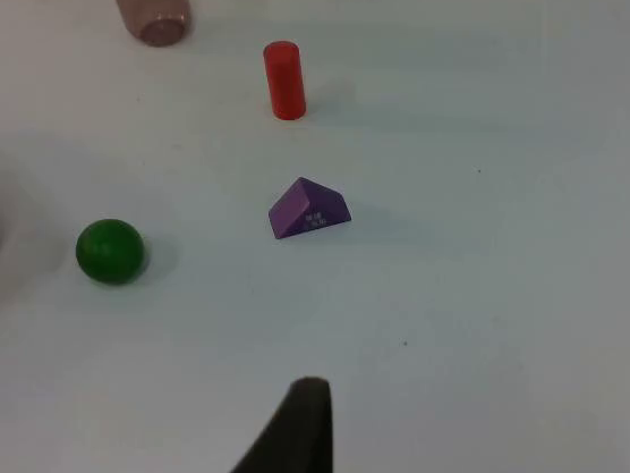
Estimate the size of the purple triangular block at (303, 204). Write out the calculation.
Physical size ≈ 5.6 cm
Edge pixels: (269, 213), (341, 195)
Size in the image = √((341 - 269)² + (213 - 195)²) = 74 px
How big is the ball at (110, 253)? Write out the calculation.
Physical size ≈ 4.4 cm
Edge pixels: (110, 219), (110, 284)
Size in the image = 284 - 219 = 65 px
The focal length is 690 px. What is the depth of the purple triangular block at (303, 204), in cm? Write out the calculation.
Depth = focal length · physical size / size in the image = 690 · 5.6 / 74 = 52.2 cm
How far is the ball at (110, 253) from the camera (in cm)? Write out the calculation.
Depth = focal length · physical size / size in the image = 690 · 4.4 / 65 = 46.7 cm
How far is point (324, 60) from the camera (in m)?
0.652
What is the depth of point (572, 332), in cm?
44.8
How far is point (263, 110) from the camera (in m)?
0.607
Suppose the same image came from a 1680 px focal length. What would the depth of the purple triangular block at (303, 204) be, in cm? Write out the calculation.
Depth = focal length · physical size / size in the image = 1680 · 5.6 / 74 = 127.1 cm
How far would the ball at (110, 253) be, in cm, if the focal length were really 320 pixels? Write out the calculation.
Depth = focal length · physical size / size in the image = 320 · 4.4 / 65 = 21.7 cm
